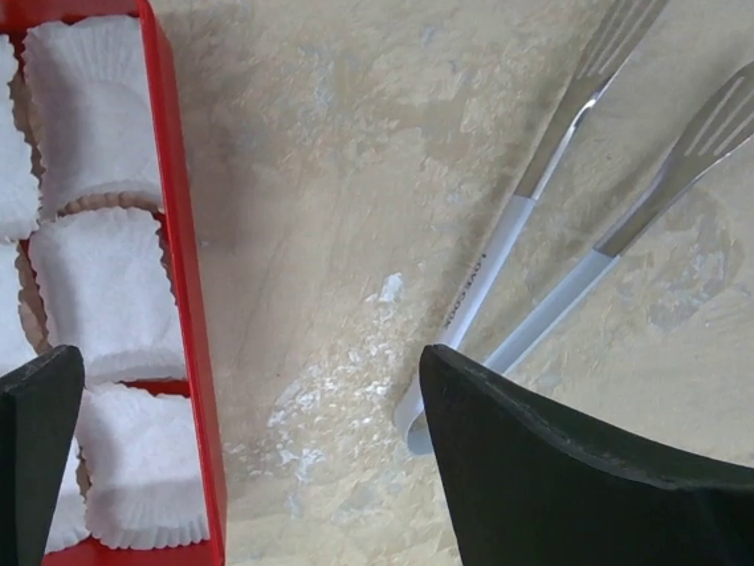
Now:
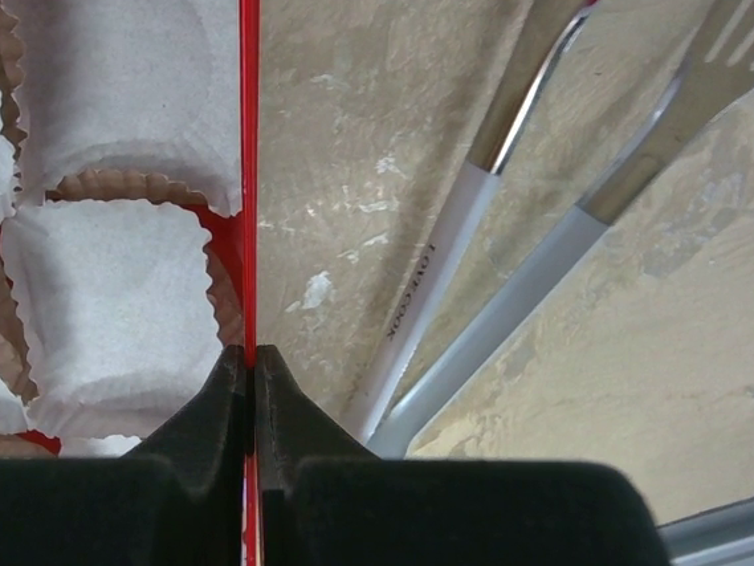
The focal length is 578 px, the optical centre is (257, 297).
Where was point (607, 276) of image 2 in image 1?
[621, 319]
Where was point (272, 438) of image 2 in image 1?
on the gripper
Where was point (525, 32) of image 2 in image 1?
[556, 114]
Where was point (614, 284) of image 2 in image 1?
[626, 328]
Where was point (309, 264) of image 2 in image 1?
[388, 264]
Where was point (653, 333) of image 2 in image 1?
[662, 381]
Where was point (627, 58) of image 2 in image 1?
[630, 150]
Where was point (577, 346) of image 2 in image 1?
[596, 380]
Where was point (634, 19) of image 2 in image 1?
[633, 124]
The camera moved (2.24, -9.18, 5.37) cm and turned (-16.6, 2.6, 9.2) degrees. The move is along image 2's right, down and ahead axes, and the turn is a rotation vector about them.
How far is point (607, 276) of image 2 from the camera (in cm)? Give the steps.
Same point in image 1: (621, 319)
Lens distortion: small
Corrected for the turn = (621, 319) rotated by (16.6, -2.6, -9.2) degrees = (586, 92)
Parallax in y = 92 - 276 = -184 px
Pixels from centre = 92 - 297 = -205 px
Depth = (focal length × move down - pixels from centre × move ahead) / parallax = (578 × (-9.18) - (-205) × 5.37) / (-184) = (-5306.04 - (-1100.85)) / (-184) = -4205.19 / (-184) = 22.9 cm
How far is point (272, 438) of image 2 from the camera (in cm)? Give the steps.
Same point in image 1: it moves with the camera, so can't triangulate
Depth ≈ 8.7 cm
